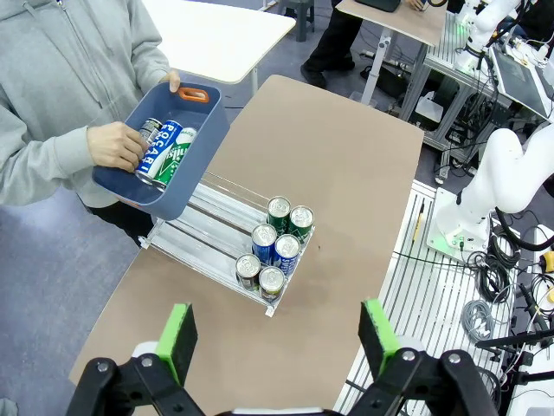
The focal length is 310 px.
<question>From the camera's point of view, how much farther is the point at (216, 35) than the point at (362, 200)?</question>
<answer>0.384 m</answer>
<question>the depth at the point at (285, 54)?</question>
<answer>2.607 m</answer>
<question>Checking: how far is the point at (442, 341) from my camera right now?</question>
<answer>0.792 m</answer>
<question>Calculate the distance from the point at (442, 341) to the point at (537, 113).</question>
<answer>1.441 m</answer>
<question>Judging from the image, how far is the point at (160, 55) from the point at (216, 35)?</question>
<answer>0.636 m</answer>
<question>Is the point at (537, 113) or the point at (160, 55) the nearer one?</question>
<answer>the point at (160, 55)</answer>
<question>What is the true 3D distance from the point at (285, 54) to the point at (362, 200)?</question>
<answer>2.251 m</answer>
